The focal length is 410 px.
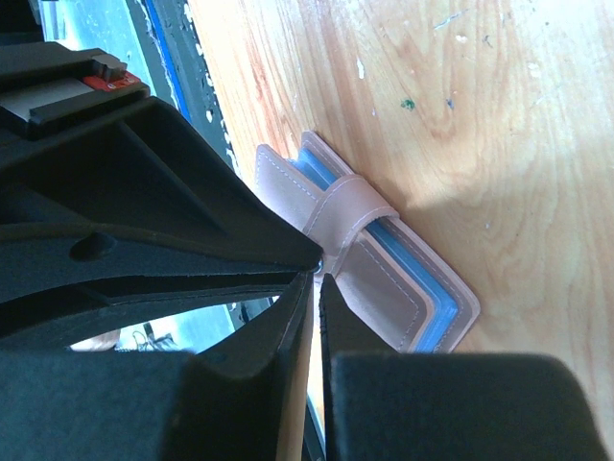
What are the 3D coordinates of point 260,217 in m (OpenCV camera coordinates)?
(-0.016, -0.005, 0.149)

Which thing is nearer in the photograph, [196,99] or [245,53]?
[245,53]

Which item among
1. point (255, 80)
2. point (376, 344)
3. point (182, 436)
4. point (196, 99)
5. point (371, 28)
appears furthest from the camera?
point (196, 99)

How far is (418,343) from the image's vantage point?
5.23 inches

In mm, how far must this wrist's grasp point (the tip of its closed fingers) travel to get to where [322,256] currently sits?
10

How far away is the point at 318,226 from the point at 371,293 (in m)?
0.031

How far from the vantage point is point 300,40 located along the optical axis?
169mm

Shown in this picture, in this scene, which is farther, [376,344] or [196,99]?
[196,99]

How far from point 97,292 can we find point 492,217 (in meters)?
0.113

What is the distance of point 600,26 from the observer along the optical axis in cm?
8.0

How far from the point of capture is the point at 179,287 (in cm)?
13.0

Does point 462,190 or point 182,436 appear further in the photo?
point 462,190

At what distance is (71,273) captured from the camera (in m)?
0.097

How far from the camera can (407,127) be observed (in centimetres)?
13.4

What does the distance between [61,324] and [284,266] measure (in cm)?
6.4

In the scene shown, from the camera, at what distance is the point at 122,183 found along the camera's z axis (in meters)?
0.124

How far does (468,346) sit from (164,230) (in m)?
0.106

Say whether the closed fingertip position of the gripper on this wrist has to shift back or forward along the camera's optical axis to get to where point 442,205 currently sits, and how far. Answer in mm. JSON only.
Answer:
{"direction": "back", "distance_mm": 18}

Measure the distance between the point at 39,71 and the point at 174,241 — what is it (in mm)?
55

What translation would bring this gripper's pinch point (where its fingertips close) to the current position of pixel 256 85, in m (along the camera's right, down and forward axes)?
(-0.029, -0.093, 0.064)

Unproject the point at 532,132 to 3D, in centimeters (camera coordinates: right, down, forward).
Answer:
(5.6, -2.4, 9.9)

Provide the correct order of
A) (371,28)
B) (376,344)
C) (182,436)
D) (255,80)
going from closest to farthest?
(182,436), (376,344), (371,28), (255,80)

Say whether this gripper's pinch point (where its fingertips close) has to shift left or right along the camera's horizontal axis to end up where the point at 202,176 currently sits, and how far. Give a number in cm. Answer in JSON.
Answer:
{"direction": "left", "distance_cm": 3.9}

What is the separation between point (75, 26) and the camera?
2.075 ft

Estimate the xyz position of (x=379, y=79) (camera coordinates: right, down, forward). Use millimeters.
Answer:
(25, -51, 138)

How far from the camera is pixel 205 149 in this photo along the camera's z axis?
147mm

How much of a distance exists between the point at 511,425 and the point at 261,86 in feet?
0.670
